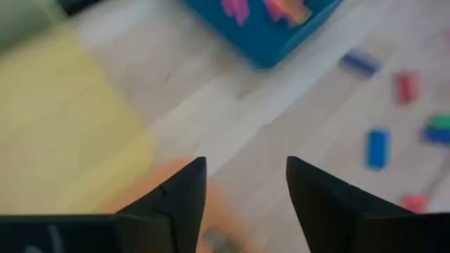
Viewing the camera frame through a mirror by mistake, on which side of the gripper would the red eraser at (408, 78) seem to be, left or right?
Left
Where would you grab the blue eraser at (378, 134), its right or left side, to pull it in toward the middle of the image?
Left
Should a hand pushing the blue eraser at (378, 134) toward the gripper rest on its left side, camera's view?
No
